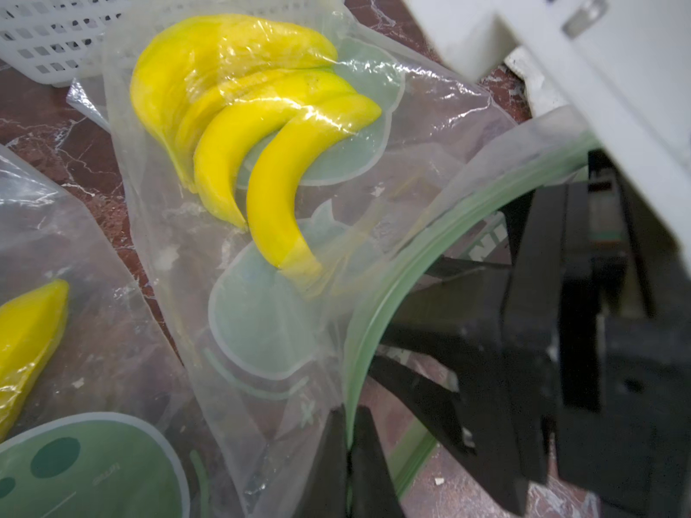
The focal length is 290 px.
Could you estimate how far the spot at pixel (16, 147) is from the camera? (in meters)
0.23 meters
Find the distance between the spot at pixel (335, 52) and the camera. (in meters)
0.24 meters
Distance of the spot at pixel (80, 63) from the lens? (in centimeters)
24 centimeters
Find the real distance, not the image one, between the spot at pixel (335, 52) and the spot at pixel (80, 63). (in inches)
8 inches
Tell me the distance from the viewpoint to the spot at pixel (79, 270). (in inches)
7 inches
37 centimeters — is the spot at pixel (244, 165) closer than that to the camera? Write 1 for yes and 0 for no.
1
